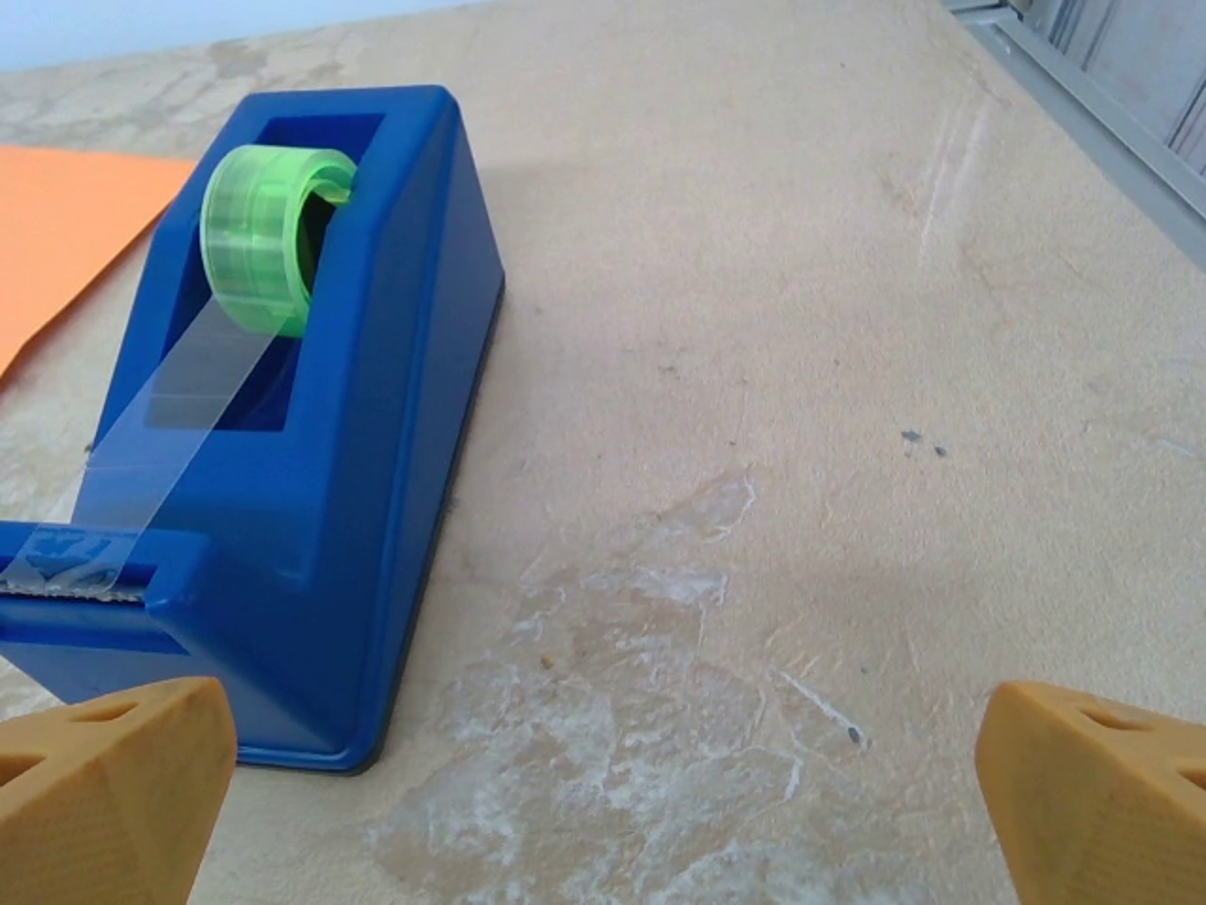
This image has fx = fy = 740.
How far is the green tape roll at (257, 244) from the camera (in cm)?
15.1
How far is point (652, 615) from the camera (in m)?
0.17
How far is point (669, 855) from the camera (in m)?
0.14
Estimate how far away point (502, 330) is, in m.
0.23
